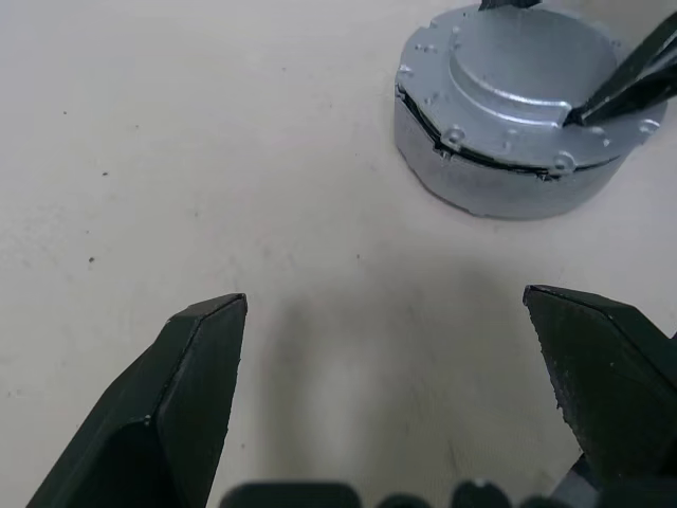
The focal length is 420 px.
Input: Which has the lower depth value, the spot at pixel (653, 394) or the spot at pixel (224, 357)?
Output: The spot at pixel (653, 394)
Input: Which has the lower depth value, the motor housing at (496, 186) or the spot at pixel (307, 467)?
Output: The spot at pixel (307, 467)
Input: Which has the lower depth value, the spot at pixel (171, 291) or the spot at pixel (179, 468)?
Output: The spot at pixel (179, 468)
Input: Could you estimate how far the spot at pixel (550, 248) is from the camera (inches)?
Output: Approx. 5 inches
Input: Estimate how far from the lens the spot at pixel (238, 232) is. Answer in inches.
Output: Approx. 6 inches
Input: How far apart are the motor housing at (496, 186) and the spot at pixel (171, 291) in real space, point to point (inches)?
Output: Approx. 4 inches
